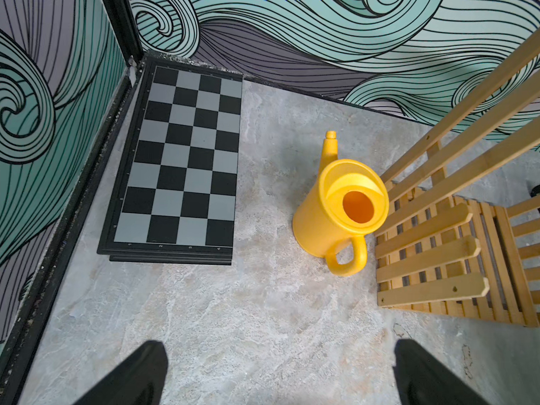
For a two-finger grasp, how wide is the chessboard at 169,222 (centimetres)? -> Approximately 15.8 centimetres
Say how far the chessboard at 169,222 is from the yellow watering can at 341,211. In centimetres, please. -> Approximately 22.0 centimetres
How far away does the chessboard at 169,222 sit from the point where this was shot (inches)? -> Approximately 12.3 inches
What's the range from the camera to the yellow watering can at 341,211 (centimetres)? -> Approximately 28.0 centimetres
